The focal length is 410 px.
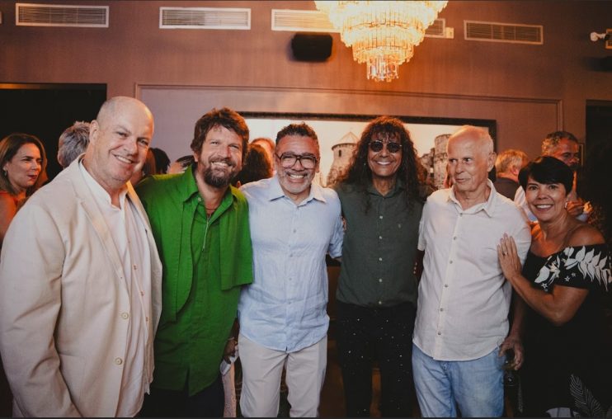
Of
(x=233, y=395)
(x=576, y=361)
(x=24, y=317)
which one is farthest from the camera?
(x=233, y=395)

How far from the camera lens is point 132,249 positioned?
65.0 inches

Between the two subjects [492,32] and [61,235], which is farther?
[492,32]

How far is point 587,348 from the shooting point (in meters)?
1.92

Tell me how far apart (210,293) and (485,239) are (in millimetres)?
1405

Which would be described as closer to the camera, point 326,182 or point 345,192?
point 345,192

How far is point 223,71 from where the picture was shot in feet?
16.0

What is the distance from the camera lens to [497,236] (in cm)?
209

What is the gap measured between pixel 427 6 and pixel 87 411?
384 centimetres

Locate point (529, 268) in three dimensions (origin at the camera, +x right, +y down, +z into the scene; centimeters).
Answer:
(115, 31, 214)

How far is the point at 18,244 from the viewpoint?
1.33 m

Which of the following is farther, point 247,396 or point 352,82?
point 352,82

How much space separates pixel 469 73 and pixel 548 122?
1187 millimetres

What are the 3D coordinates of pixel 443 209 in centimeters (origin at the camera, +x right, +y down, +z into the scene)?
(74, 0, 223)

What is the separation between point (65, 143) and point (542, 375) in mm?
2793

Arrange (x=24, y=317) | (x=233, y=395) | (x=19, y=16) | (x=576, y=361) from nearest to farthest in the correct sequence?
(x=24, y=317) < (x=576, y=361) < (x=233, y=395) < (x=19, y=16)

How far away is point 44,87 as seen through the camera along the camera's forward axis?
4.92 m

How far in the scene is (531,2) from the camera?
5.14 meters

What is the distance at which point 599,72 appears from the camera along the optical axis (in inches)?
204

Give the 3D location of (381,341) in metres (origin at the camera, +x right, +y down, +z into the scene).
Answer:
(0.42, 0.74, 2.31)

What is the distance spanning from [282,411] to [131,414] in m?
1.69

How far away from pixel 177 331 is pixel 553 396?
1.84 m

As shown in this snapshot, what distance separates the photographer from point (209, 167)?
6.79ft
